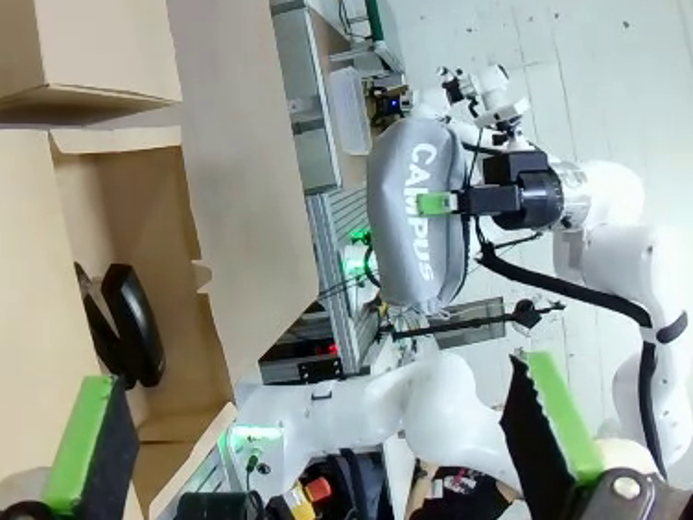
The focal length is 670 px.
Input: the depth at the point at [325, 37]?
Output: 216.8 centimetres
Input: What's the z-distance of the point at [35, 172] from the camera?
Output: 32.1 centimetres
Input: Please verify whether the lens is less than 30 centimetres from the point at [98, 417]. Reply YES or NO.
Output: YES
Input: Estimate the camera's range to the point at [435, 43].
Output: 353.9 centimetres
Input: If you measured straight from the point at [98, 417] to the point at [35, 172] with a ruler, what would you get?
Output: 24.6 centimetres
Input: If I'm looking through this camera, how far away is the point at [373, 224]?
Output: 70.5 centimetres
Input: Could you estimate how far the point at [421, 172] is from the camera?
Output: 70.0 centimetres
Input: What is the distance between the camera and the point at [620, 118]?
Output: 333.8 centimetres
